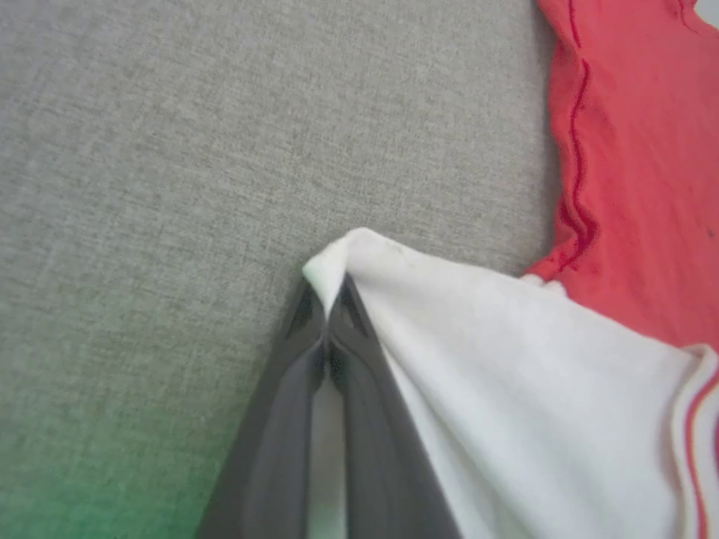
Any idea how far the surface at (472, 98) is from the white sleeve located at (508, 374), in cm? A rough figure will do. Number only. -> 9
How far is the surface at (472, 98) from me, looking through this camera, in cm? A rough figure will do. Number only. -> 13
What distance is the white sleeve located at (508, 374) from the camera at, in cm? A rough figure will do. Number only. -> 11
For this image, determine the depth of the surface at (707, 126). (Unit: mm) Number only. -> 191
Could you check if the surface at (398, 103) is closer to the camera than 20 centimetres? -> yes
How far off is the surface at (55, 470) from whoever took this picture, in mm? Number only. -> 67
